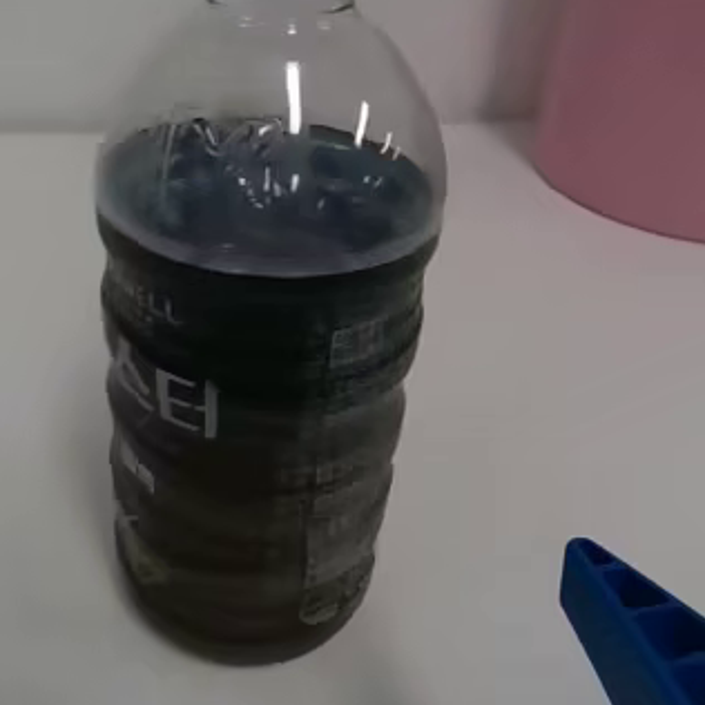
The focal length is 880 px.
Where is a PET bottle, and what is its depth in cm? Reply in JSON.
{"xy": [271, 253], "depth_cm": 14.8}
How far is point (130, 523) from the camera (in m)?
0.21
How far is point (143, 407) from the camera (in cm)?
17.9
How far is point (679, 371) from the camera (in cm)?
32.8
